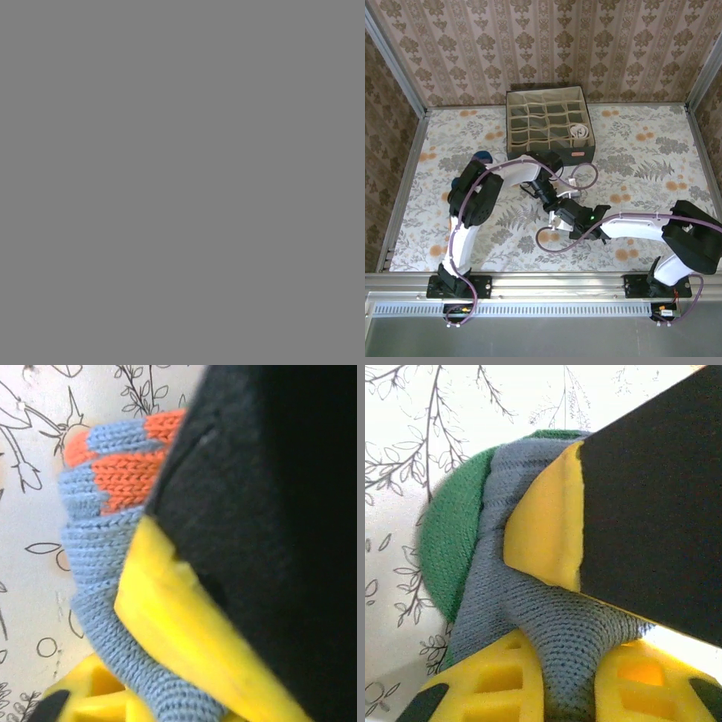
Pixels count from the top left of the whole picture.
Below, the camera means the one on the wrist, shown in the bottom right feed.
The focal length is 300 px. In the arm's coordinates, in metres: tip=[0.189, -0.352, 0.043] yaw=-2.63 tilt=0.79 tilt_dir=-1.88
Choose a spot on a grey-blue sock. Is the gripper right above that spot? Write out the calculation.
Grey-blue sock: at (536, 606)
Where the gripper would land: (521, 628)
Gap right in the image ≈ -0.018 m, after correcting for the viewing angle (in raw pixels, the point is right of the landing spot)
Gap up in the image ≈ 0.016 m
Image right, in the arm's axes = (cos(yaw), sin(yaw)) = (cos(-2.63), sin(-2.63)) = (-0.872, -0.490)
Image up, in the arm's axes = (-sin(yaw), cos(yaw)) = (0.490, -0.872)
Move = gap right × image right + gap up × image up = -0.018 × (-0.872, -0.490) + 0.016 × (0.490, -0.872) = (0.024, -0.005) m
Target = tip + move = (0.189, -0.352) + (0.024, -0.005) = (0.213, -0.357) m
Distance to move = √(0.024² + (-0.005)²) = 0.025 m
Lined up (within 0.02 m)? 0.025 ≥ 0.02, so no
